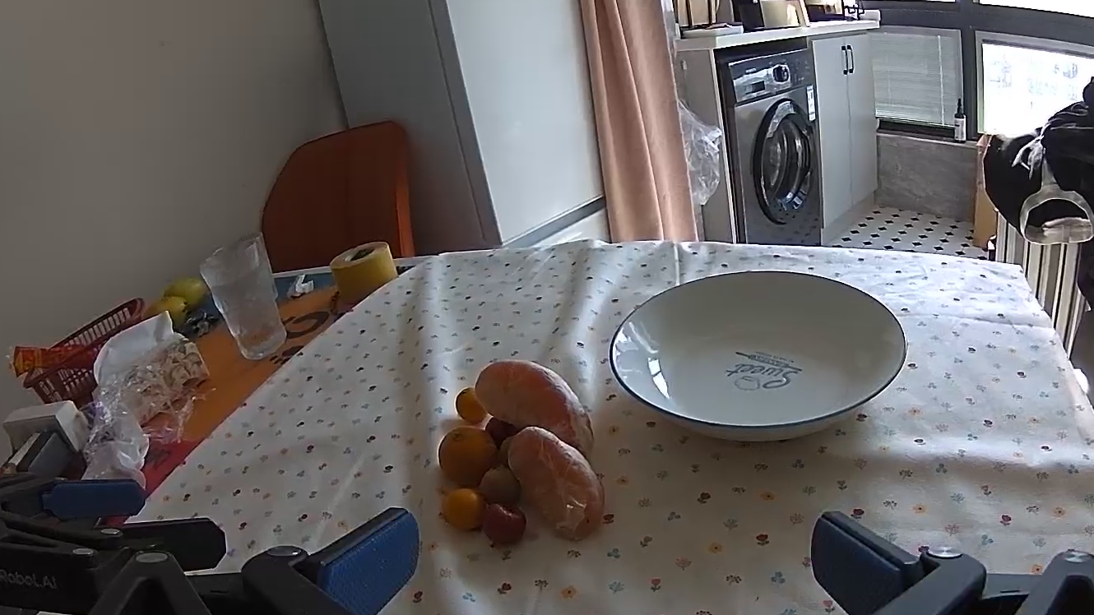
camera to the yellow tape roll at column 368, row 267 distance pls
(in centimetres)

Estimated at 69.4 cm.

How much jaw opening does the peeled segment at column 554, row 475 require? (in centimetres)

Looks like 4.2 cm.

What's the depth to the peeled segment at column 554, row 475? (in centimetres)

The depth is 34.6 cm.

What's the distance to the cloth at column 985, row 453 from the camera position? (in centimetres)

Somewhere near 32.1 cm.

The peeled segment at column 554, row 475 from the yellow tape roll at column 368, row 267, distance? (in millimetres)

Somewhere around 471 mm.

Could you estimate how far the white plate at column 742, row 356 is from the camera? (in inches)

Its depth is about 17.9 in.

